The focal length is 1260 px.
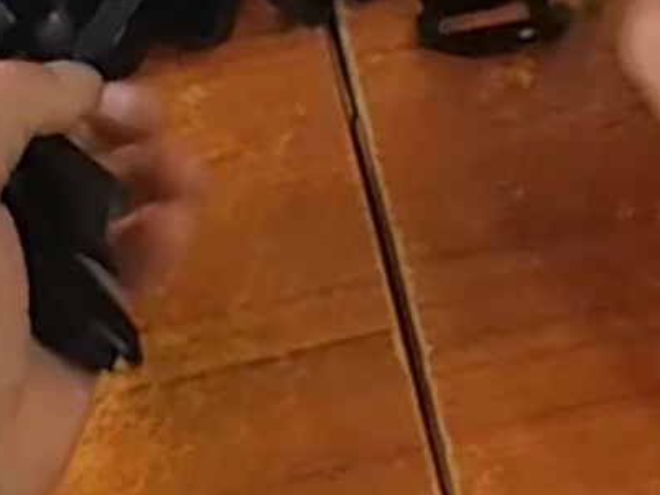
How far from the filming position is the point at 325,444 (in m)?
0.36

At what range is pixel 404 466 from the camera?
353 mm

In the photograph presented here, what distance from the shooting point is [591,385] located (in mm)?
357

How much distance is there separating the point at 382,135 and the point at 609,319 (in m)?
0.10

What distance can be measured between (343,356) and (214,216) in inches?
2.54

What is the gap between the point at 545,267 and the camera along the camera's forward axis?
14.93 inches

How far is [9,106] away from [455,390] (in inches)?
5.69

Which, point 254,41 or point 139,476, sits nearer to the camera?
point 139,476

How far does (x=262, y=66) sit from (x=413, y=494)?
160 millimetres

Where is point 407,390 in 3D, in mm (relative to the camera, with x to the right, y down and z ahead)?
(22, 41, 364)

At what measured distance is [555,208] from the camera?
1.280 feet

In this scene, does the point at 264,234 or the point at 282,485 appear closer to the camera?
the point at 282,485

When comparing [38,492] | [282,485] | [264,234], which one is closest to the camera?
[38,492]

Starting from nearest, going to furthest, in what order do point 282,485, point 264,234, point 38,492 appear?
1. point 38,492
2. point 282,485
3. point 264,234

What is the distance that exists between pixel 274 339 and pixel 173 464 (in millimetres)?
47

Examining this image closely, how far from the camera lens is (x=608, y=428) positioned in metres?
0.35

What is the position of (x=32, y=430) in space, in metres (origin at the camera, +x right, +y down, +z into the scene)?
(-0.074, 0.046, 0.317)

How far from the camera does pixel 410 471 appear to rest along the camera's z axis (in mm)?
352

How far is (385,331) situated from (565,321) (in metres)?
0.05

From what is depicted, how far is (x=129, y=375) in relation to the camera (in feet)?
1.23

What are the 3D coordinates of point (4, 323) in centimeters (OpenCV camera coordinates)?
(-7.9, 1.8, 30.9)

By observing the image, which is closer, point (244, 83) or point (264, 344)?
point (264, 344)

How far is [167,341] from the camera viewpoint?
380 millimetres
